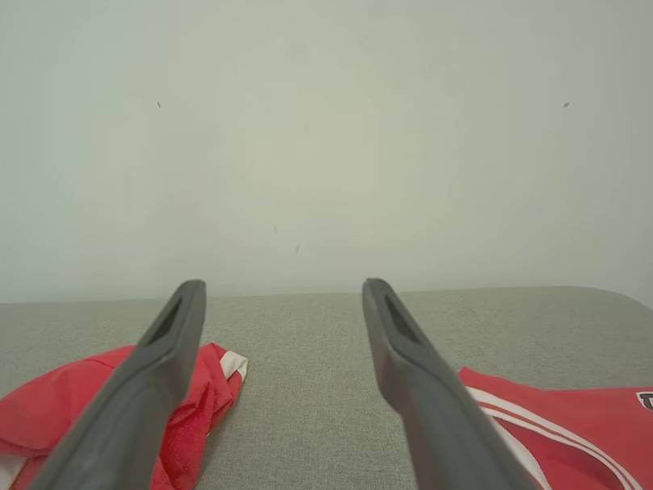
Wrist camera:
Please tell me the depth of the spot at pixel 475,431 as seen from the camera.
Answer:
Maybe 7.0 cm.
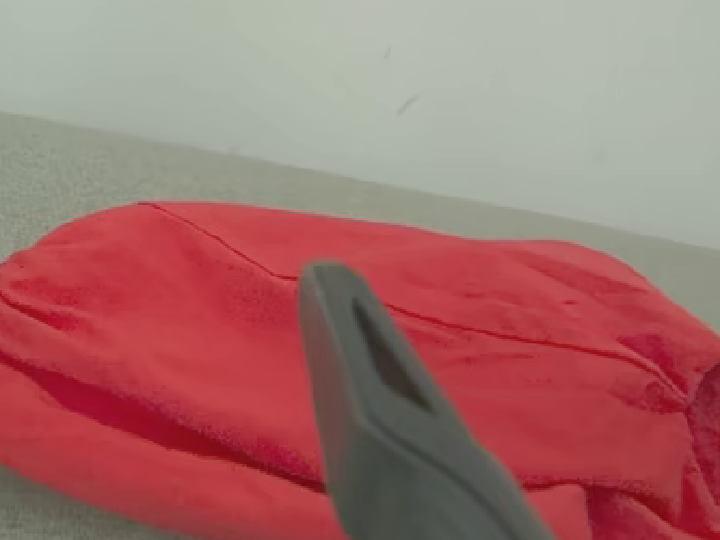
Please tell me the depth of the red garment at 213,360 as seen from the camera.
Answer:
Maybe 26.4 cm.
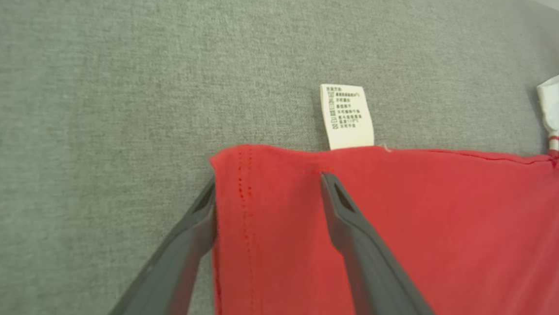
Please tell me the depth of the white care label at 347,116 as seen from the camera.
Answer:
Maybe 11.7 cm.
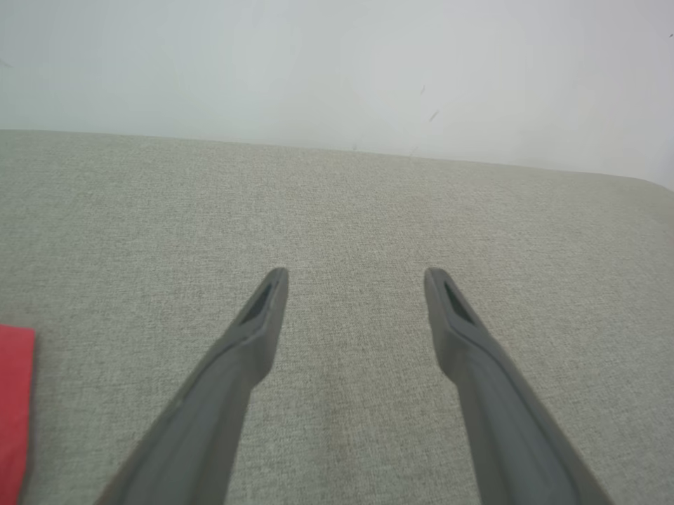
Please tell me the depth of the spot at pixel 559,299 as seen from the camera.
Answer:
Maybe 23.8 cm.
